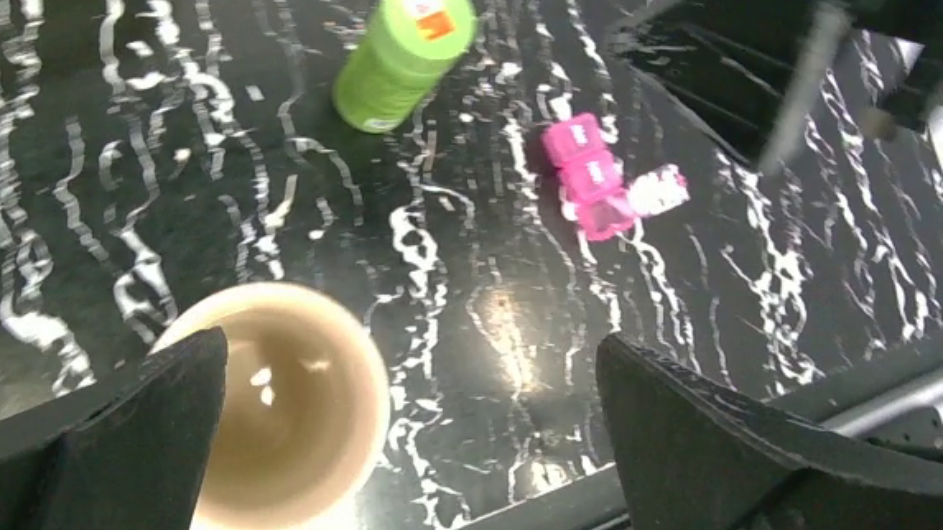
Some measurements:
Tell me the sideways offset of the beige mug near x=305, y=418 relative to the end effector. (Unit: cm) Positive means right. -5.8
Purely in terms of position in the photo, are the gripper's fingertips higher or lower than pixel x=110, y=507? Higher.
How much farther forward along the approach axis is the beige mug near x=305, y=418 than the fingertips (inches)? 2.9
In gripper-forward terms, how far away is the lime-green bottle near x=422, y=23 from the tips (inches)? 8.5
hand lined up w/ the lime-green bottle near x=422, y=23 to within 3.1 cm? No.
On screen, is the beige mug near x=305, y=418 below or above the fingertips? Below.
